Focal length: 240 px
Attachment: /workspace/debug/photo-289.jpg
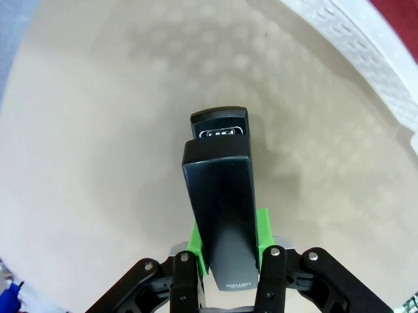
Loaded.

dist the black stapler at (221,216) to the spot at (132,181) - 8.9 cm
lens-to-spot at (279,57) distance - 13.3 cm
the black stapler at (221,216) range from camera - 10.5 cm
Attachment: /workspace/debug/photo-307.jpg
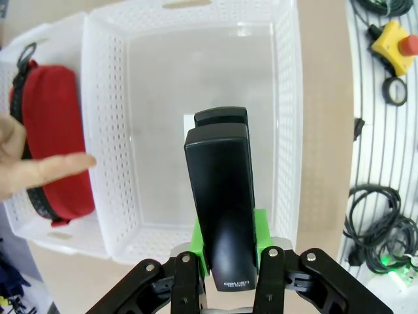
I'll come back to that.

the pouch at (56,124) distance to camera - 25.7 cm
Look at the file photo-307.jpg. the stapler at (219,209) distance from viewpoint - 10.6 cm
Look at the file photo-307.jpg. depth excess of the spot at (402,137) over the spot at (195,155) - 27.9 cm
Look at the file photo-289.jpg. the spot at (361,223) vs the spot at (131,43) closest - The spot at (131,43)
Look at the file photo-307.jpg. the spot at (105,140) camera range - 24.9 cm
